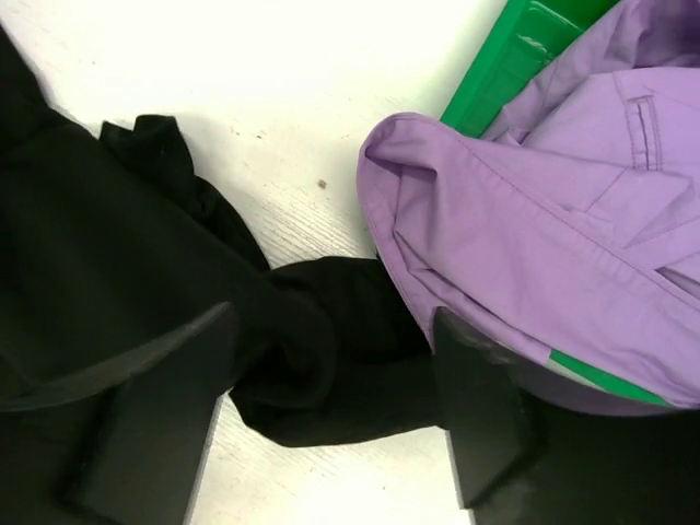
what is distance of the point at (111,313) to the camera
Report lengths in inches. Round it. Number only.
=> 10
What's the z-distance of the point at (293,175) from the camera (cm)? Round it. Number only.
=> 30
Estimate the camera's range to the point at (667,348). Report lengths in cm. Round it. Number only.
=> 25
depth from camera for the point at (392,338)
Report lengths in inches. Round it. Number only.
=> 11
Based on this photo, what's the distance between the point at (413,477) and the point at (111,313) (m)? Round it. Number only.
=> 0.23
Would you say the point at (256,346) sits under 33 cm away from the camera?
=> Yep
